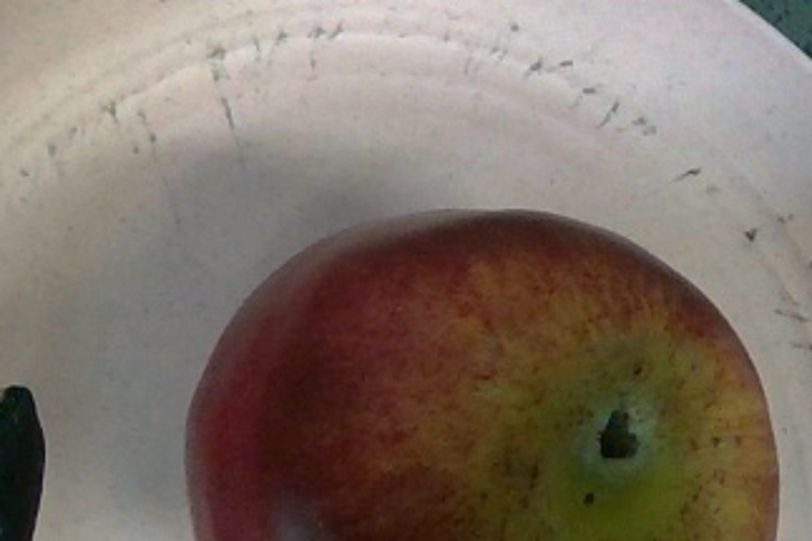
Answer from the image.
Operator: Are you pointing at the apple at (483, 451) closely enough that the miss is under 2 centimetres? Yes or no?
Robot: Yes
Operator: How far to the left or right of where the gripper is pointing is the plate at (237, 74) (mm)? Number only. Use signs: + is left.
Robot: 30
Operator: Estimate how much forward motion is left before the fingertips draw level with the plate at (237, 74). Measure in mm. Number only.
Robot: 110
